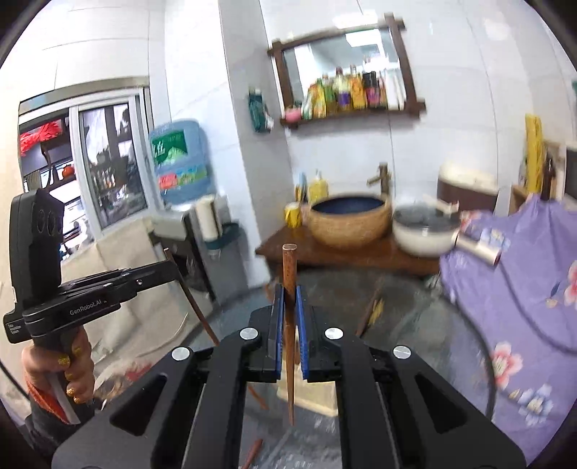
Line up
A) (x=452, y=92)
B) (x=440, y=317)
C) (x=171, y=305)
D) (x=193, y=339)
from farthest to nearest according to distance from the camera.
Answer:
(x=171, y=305)
(x=452, y=92)
(x=193, y=339)
(x=440, y=317)

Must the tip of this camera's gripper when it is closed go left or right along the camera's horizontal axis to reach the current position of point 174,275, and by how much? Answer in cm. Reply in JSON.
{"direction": "left", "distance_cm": 10.2}

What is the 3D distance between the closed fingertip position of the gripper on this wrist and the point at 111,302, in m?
0.121

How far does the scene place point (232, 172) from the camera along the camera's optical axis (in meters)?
1.003

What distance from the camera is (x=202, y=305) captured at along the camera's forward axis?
1.093 metres

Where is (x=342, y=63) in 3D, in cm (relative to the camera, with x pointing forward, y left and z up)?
(89.4, -28.1, 89.0)

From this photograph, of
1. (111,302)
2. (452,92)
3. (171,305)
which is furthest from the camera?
(171,305)

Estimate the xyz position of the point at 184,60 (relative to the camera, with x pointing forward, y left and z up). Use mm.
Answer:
(850, 576, 953)

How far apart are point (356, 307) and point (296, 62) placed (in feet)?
4.140

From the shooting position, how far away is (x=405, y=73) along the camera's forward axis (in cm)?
74.1

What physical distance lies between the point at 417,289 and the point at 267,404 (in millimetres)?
518

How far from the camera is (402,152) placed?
37.65 inches

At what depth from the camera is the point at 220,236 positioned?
0.942m

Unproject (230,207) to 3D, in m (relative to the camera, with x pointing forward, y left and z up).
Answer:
(1.100, 0.297, 0.127)

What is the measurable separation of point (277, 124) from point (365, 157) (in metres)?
0.518

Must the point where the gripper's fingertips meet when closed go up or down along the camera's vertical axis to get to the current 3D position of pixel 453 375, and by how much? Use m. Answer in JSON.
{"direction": "down", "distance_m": 0.257}

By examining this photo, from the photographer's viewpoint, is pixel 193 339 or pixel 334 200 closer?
pixel 193 339

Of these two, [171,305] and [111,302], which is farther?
[171,305]

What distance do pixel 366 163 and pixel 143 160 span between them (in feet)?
3.976

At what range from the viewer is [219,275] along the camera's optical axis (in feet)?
3.497

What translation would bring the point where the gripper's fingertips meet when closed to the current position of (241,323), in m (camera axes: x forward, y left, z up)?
(0.457, 0.136, -0.222)

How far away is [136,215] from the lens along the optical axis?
1.011 m

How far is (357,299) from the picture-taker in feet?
1.973

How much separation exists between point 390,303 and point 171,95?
58.29 inches

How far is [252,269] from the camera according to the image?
3.962 feet

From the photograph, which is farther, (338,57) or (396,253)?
(338,57)

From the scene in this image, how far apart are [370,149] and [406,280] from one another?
708 mm
